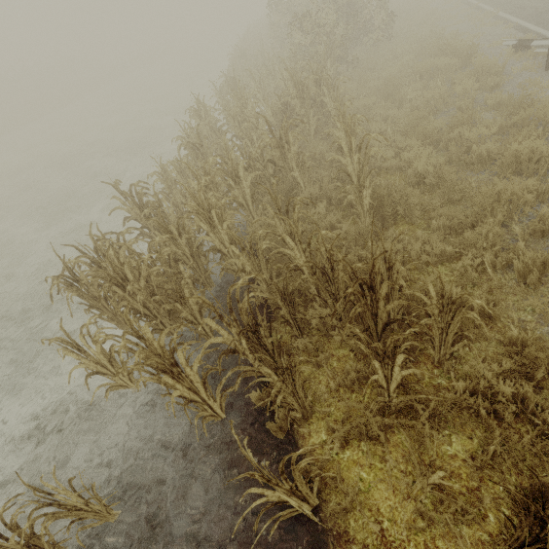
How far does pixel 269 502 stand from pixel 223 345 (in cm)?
221

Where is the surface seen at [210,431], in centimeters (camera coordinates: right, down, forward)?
(-81, 200, 405)

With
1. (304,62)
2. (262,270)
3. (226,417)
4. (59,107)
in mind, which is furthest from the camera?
(59,107)

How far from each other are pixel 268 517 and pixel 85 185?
14610 millimetres

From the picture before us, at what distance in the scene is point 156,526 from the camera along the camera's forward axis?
351 cm

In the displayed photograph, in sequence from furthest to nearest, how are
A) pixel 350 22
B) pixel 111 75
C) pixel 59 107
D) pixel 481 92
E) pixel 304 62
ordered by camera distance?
pixel 111 75 > pixel 59 107 > pixel 350 22 > pixel 304 62 > pixel 481 92

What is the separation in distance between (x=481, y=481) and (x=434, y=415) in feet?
2.06

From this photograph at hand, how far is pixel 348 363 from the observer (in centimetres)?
407

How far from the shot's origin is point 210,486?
3611mm

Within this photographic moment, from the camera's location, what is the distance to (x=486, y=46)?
1056 centimetres

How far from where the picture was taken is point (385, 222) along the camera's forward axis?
18.3ft

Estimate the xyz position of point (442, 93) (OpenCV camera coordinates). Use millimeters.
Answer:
(4412, -4743, 7964)

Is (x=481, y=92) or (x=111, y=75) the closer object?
(x=481, y=92)

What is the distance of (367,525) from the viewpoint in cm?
292

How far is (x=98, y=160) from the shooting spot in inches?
631

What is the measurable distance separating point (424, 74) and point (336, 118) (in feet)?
19.4

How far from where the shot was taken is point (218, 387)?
3672 mm

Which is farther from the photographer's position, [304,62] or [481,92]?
[304,62]

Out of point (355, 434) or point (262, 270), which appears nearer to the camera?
point (355, 434)

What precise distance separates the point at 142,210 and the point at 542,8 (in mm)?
15949
